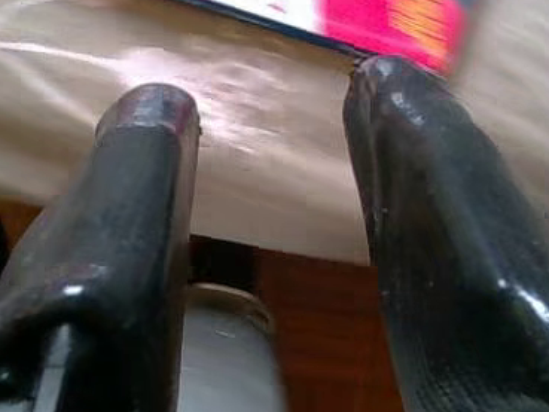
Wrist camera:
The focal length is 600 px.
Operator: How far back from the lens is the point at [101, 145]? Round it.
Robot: I'd say 7 cm.
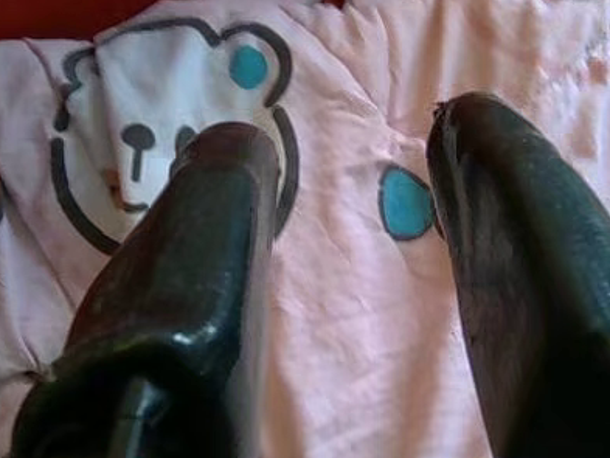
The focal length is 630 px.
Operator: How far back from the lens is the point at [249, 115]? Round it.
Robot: I'd say 40 cm.
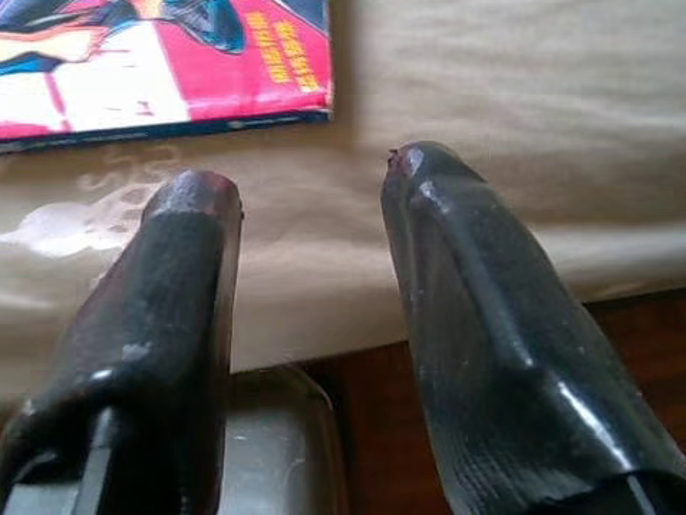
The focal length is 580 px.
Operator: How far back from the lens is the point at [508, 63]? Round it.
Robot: I'd say 19 cm.
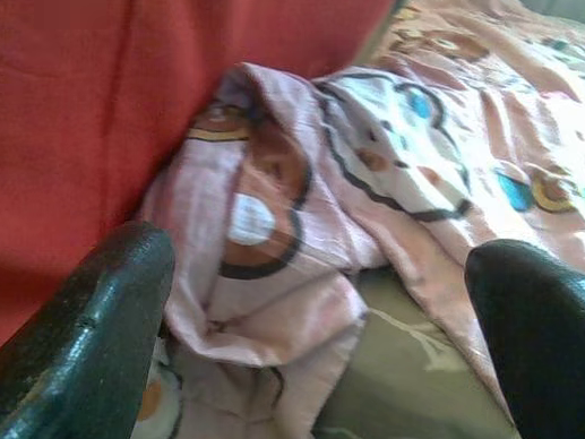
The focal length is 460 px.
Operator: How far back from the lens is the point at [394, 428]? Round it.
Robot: I'd say 36 cm.
